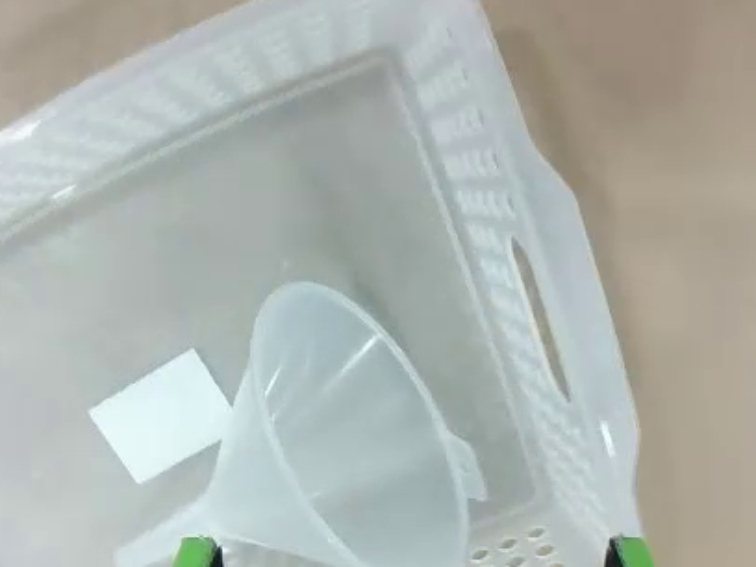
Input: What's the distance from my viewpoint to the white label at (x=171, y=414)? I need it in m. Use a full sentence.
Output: The range from the camera to the white label at (x=171, y=414) is 0.248 m.
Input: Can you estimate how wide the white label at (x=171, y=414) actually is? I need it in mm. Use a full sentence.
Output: In reality, the white label at (x=171, y=414) is 35 mm wide.
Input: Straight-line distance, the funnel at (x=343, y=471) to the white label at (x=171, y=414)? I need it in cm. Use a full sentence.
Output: The vector from the funnel at (x=343, y=471) to the white label at (x=171, y=414) has a length of 7.1 cm.
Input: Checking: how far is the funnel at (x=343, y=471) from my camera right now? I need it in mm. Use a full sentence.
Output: The funnel at (x=343, y=471) is at a depth of 261 mm.
